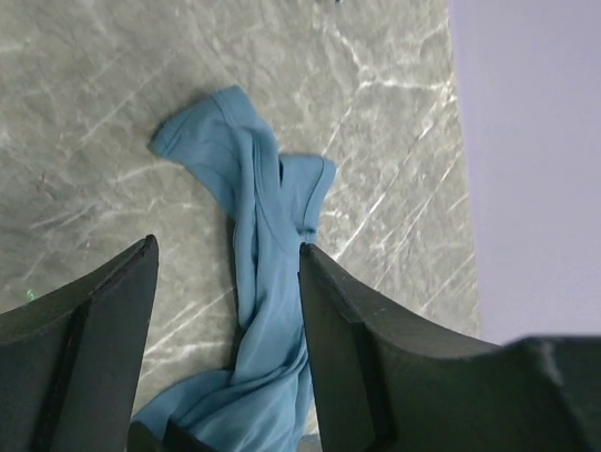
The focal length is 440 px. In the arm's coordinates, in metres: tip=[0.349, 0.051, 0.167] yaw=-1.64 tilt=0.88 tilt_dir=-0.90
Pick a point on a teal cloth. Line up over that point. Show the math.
Teal cloth: at (247, 411)
Spot straight below the gripper: (65, 162)
Offset right in the image: about 0.117 m
Offset up in the image: about -0.240 m
Image right, in the arm's axes = (cos(yaw), sin(yaw)) = (cos(-1.64), sin(-1.64)) = (-0.069, -0.998)
Image up, in the arm's axes = (-sin(yaw), cos(yaw)) = (0.998, -0.069)
Move = offset right * image right + offset up * image up = 0.117 * (-0.069, -0.998) + (-0.240) * (0.998, -0.069) = (-0.248, -0.100) m
Goal = tip + move = (0.349, 0.051) + (-0.248, -0.100) = (0.101, -0.049) m
Length of the move = sqrt((-0.248)^2 + (-0.100)^2) = 0.267 m
Already lined up (within 0.02 m)? 0.267 >= 0.02, so no
